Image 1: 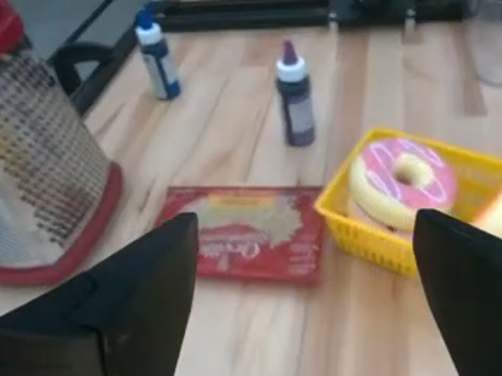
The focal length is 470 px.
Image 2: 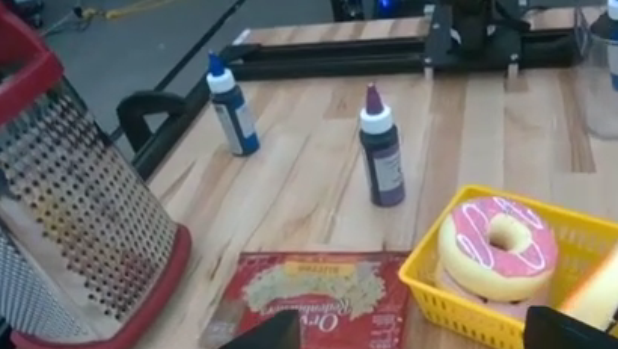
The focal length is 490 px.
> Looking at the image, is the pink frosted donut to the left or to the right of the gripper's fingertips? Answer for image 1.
Right.
